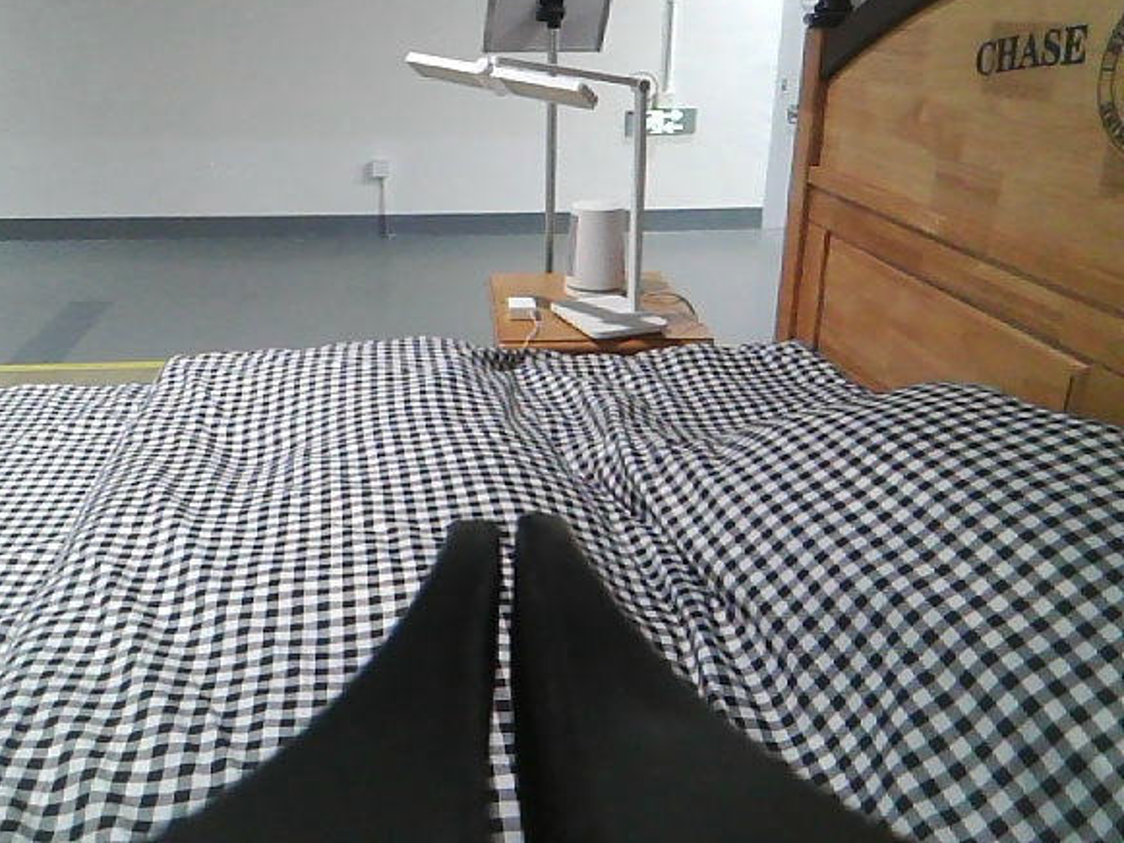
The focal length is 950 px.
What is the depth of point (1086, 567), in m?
0.671
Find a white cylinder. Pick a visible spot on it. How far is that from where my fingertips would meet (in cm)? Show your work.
Where the fingertips would meet: at (511, 589), depth ≈ 12.0 cm
White cylinder: at (596, 223), depth ≈ 193.5 cm
Forward = object depth − fingertip depth = 193.5 − 12.0 = 181.5 cm
Right of the fingertips ≈ 17.5 cm
Down from the fingertips ≈ -29.1 cm
Distance = √(forward² + right² + down²) = √(181.5² + 17.5² + (-29.1)²) = 184.6 cm
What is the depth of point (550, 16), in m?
2.087
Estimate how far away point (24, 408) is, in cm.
142.2
